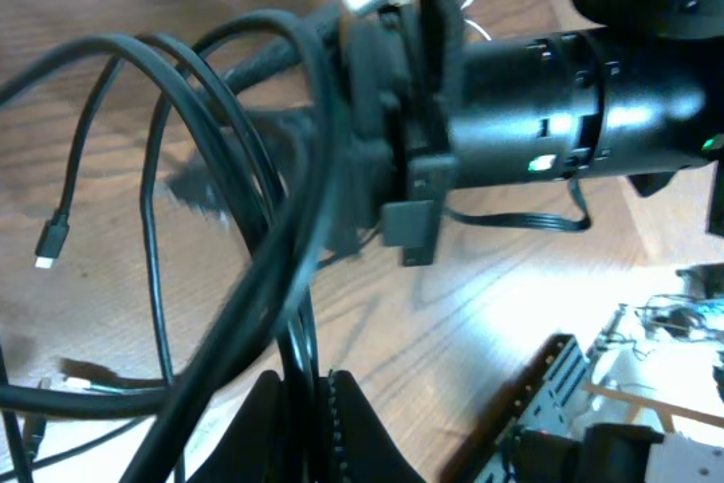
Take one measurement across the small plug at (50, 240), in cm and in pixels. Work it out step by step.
Real size ≈ 3.6 cm
Opposite edges: (40, 267), (61, 215)
Size in pixels = √((61 − 40)² + (267 − 215)²) = 56 px
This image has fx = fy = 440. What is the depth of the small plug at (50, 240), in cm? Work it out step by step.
Depth = focal length × real size ÷ size in pixels = 440 × 3.6 ÷ 56 = 28.3 cm
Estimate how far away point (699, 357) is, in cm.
300.1
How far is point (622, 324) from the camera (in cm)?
263.7
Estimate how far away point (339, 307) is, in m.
0.400
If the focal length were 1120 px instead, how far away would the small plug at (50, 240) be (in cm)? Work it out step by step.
Depth = focal length × real size ÷ size in pixels = 1120 × 3.6 ÷ 56 = 72.0 cm
